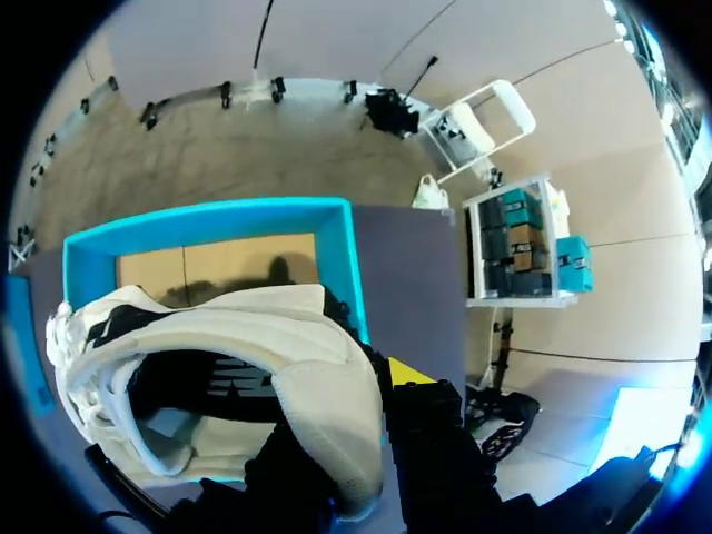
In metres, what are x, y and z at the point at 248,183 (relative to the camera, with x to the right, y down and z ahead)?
(-0.616, -0.453, 0.997)

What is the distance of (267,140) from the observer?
103.7 cm

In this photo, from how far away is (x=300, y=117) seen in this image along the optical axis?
1.125 meters

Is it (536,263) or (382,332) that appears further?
(536,263)

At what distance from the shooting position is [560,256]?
3.237 ft

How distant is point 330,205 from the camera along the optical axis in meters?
0.235

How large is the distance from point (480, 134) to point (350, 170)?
0.935 meters

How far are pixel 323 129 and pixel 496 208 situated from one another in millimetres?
1241

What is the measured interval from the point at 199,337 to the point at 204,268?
280 mm

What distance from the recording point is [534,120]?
105.0 cm

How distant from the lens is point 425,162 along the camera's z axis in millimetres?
1552

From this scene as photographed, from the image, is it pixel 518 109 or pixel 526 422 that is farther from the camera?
pixel 518 109

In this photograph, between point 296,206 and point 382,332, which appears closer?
point 296,206

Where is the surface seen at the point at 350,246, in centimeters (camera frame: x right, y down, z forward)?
(-2.1, -2.8, 24.1)

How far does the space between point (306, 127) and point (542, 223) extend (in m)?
1.710

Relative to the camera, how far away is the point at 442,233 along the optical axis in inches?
19.54

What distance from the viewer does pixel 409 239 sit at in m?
0.454

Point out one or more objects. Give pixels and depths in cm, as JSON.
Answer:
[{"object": "box", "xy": [213, 217], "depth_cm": 19.5}]
